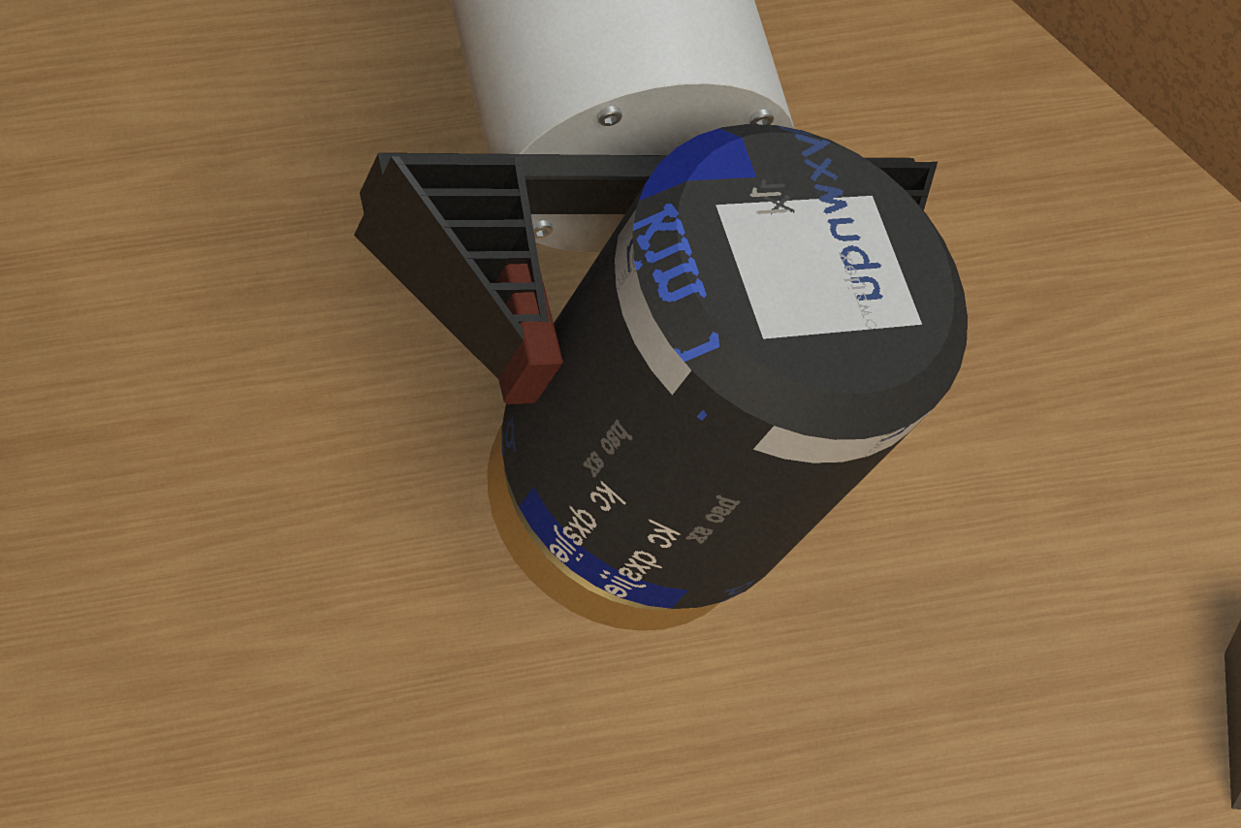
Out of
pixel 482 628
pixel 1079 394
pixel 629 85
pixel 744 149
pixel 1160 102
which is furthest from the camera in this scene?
pixel 1160 102

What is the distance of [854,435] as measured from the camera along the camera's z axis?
1.258 ft

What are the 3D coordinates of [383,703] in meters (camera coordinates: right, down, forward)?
(-0.065, 0.079, 0.598)

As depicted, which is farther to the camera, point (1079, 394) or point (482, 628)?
point (1079, 394)

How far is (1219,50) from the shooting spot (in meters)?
0.657

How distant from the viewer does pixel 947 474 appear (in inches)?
24.97

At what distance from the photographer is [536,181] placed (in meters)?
0.436

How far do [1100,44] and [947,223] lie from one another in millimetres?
82

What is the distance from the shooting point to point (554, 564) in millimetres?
446

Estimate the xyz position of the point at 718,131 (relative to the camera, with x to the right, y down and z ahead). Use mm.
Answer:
(18, -52, 405)

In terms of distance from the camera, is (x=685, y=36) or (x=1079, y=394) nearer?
(x=685, y=36)

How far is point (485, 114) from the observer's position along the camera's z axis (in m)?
0.452

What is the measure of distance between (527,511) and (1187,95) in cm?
33.3

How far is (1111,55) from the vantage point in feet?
2.308

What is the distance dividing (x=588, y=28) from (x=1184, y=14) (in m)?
0.292

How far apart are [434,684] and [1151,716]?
0.640 ft

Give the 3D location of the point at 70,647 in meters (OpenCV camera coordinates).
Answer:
(-0.153, 0.065, 0.608)

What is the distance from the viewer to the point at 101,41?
731 millimetres

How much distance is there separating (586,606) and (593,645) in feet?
0.513

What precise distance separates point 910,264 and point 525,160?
8.4 cm

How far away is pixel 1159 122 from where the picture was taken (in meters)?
0.701

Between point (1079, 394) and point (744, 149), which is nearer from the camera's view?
point (744, 149)

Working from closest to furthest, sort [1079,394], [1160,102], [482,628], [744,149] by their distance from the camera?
1. [744,149]
2. [482,628]
3. [1079,394]
4. [1160,102]
